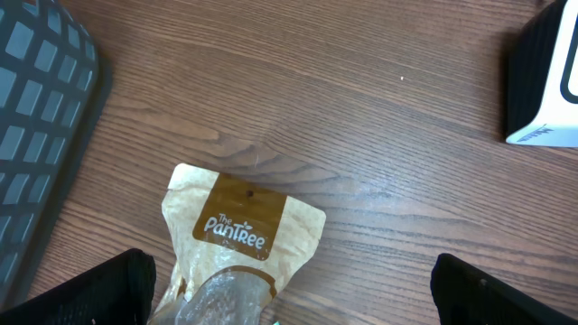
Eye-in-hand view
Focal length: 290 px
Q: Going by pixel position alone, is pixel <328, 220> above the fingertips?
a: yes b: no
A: a
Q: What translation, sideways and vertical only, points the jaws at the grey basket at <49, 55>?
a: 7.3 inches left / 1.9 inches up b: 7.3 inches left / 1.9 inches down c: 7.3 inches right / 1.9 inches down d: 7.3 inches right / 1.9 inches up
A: a
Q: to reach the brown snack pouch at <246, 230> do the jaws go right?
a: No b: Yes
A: a
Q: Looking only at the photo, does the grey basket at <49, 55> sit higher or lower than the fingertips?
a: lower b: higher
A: b
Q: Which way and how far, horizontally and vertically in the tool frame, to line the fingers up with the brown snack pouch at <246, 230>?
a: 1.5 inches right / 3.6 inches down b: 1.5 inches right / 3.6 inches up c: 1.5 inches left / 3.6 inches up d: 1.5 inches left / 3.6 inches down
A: d
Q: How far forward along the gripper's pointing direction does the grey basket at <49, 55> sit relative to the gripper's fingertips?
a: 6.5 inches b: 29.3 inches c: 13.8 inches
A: a
